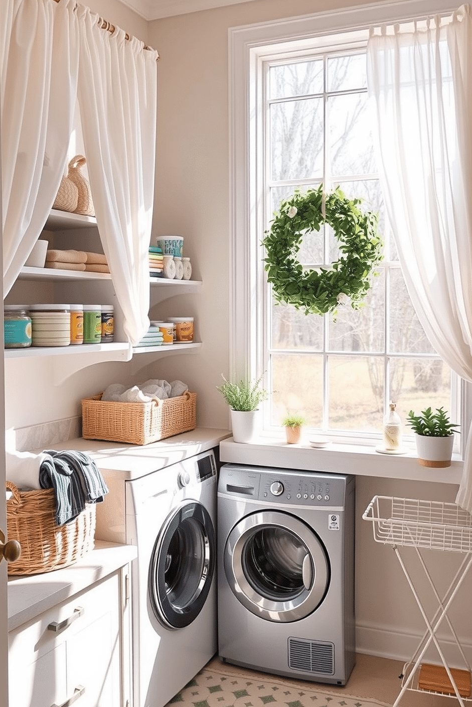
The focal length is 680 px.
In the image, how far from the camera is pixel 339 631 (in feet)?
8.97

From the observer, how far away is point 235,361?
3.18 m

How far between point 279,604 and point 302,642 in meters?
0.18

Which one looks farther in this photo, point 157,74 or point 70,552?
point 157,74

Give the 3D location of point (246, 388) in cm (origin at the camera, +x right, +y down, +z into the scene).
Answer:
(5, 16, 312)

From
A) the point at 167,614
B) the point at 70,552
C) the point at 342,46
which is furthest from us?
the point at 342,46

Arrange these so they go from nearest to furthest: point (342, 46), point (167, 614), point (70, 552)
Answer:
point (70, 552) < point (167, 614) < point (342, 46)

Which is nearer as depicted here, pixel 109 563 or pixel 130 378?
pixel 109 563

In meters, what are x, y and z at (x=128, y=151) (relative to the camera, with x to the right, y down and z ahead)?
(-0.42, -0.80, 2.66)

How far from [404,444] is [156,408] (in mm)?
1089

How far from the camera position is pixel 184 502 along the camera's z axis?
8.84 feet

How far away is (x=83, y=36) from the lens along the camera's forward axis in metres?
2.40

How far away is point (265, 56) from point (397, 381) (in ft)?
5.35

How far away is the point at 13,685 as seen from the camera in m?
1.78

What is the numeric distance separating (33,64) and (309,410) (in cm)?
186

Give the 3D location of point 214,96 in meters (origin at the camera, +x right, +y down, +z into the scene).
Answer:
(-0.10, -1.21, 3.18)

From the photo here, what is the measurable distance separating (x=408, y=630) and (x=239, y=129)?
2.37 metres

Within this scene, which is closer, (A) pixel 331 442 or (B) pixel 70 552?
(B) pixel 70 552

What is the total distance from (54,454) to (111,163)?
110 centimetres

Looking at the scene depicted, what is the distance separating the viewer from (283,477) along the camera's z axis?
2826 mm

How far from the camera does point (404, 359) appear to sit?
3007 millimetres

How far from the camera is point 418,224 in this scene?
2.69 metres

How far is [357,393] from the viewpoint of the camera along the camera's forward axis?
3.09 meters
